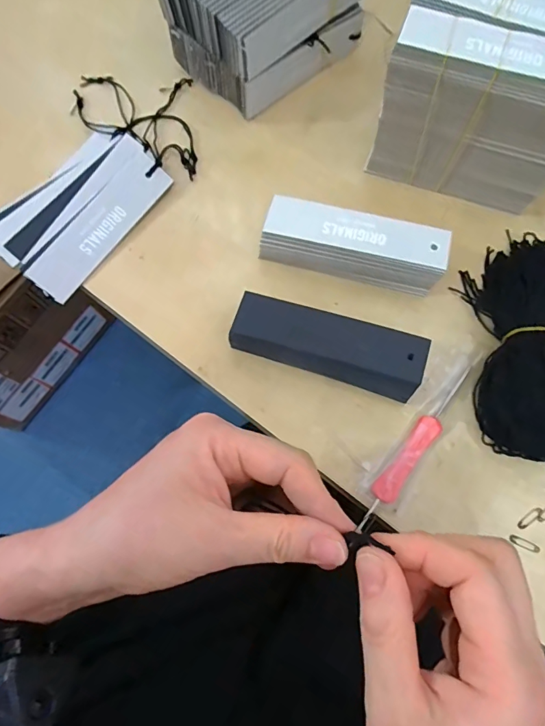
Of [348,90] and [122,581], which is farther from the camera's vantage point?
[348,90]

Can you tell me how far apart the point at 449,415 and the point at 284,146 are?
254mm

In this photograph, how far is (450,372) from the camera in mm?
298

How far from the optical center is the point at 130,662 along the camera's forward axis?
0.323 meters

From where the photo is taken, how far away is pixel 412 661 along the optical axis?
157 millimetres

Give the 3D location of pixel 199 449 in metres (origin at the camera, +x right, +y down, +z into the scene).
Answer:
(-0.031, 0.039, 0.190)

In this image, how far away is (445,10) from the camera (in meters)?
0.267

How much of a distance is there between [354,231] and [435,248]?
5.6cm

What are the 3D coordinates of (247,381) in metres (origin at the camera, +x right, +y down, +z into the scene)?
(-0.017, 0.015, 0.310)

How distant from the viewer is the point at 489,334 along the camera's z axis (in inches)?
12.06

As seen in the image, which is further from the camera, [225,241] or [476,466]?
[225,241]

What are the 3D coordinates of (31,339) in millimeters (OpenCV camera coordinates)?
(-497, -43, 934)

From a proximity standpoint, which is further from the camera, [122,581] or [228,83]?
[228,83]

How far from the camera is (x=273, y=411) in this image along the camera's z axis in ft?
0.975

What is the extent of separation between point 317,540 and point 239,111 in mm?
352

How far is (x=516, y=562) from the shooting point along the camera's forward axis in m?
0.177

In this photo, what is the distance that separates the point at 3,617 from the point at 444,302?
0.324m

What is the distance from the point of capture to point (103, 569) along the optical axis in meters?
0.178

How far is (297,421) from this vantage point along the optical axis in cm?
29.1

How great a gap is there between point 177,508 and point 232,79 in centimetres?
33.4

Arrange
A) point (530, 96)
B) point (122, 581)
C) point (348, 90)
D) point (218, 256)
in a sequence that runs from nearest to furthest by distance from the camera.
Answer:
1. point (122, 581)
2. point (530, 96)
3. point (218, 256)
4. point (348, 90)

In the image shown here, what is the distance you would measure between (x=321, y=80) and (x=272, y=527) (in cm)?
38.4

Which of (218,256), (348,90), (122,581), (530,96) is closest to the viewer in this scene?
(122,581)
